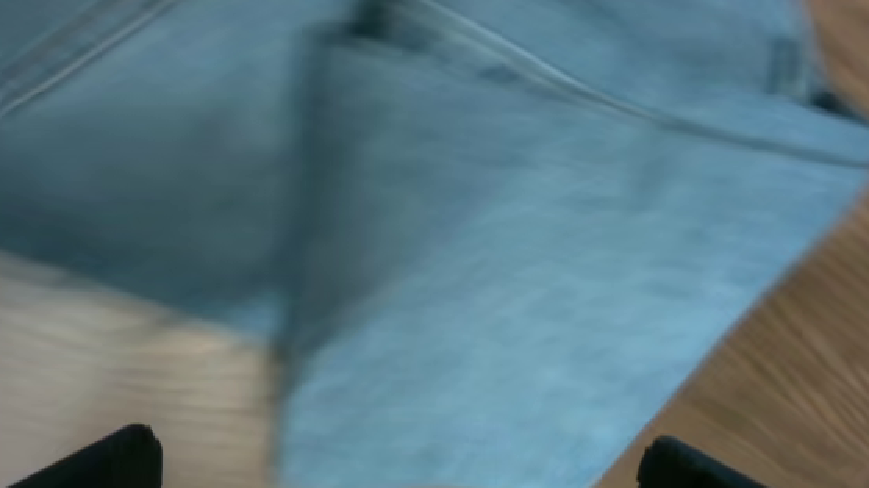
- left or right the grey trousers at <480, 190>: Right
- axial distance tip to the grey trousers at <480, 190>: 13.0 cm
